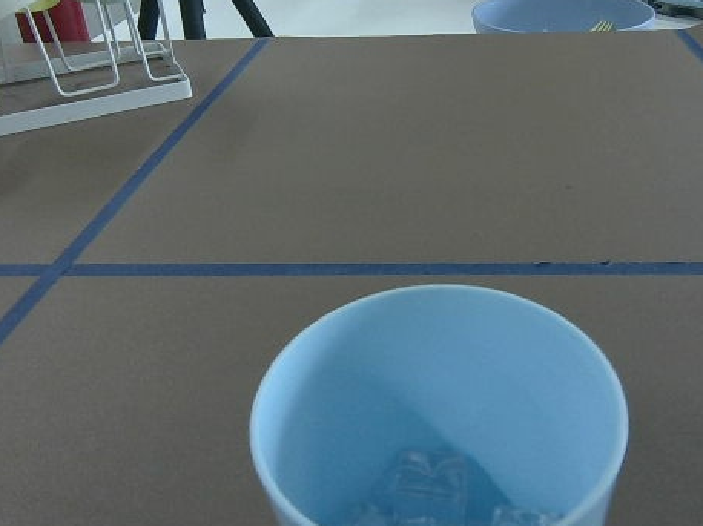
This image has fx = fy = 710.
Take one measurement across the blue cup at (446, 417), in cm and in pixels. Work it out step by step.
Real size ≈ 7.6 cm
Edges: (252, 417), (627, 417)
Apparent size = 627 - 252 = 375 px
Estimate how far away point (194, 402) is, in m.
0.268
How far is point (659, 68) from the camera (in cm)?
58.4
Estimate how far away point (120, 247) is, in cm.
36.7
